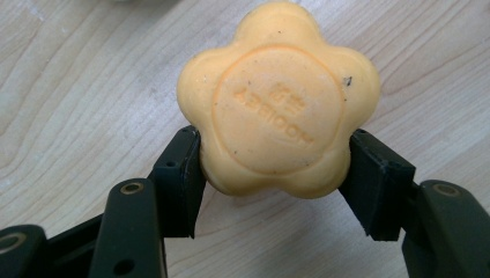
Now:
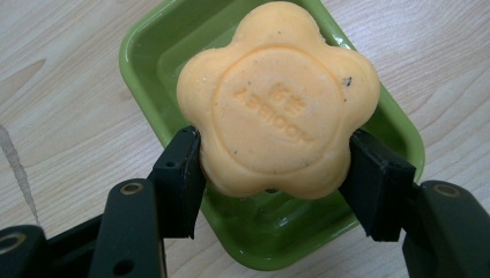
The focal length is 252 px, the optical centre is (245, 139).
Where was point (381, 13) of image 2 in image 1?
out of view
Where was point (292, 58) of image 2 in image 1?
moved
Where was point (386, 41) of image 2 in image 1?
out of view
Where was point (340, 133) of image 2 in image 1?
moved
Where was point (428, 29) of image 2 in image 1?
out of view
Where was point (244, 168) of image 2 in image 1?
moved
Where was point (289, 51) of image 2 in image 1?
moved
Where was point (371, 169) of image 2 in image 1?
on the gripper
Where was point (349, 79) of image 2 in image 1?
moved
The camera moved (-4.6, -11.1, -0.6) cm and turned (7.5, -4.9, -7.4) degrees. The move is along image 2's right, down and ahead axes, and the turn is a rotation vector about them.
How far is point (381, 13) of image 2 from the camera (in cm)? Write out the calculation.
Match in image 1: out of view, so can't triangulate
Depth by eye: about 13.4 cm
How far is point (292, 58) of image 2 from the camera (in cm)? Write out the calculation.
Match in image 1: it moved, so can't triangulate
Depth by eye: about 6.5 cm
